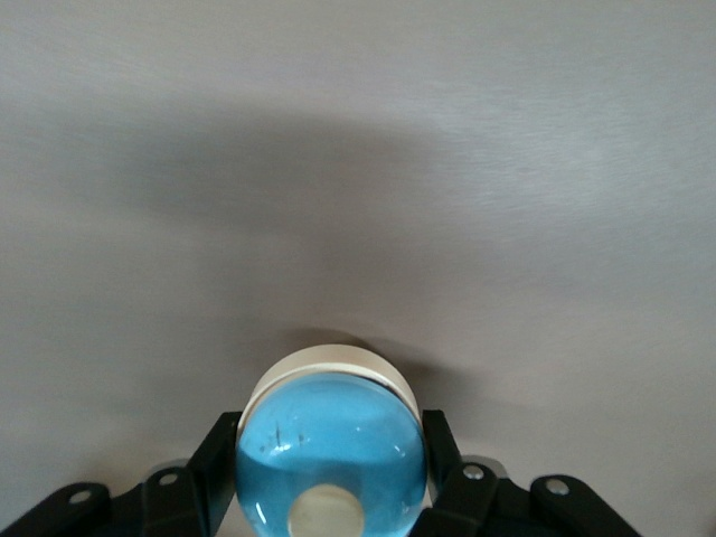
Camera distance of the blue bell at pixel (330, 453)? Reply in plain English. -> The distance between the lens and the blue bell at pixel (330, 453) is 117 millimeters.
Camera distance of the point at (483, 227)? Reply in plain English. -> The distance between the lens and the point at (483, 227) is 146 millimeters.
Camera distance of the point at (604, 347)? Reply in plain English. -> The distance between the lens and the point at (604, 347) is 153 millimeters.
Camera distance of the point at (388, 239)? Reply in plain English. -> The distance between the lens and the point at (388, 239) is 149 millimeters.
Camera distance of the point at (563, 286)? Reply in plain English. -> The distance between the lens and the point at (563, 286) is 149 millimeters.
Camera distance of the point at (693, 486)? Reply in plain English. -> The distance between the lens and the point at (693, 486) is 164 millimeters.
